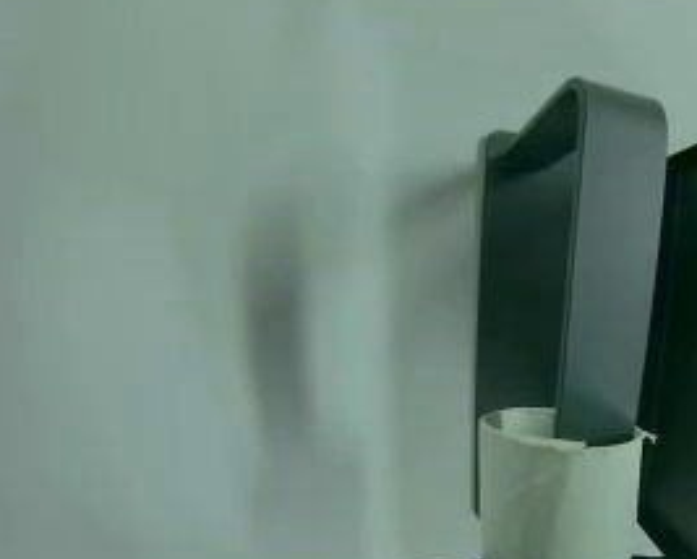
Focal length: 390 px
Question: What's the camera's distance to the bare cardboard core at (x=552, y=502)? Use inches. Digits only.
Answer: 2.4

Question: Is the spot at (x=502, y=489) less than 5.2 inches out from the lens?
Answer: yes

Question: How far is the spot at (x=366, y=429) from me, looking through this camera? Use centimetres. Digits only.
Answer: 14.8

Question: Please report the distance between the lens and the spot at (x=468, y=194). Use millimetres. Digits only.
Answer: 142

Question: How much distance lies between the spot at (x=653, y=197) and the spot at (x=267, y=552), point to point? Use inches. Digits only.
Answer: 7.4

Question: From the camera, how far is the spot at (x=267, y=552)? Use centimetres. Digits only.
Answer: 15.5

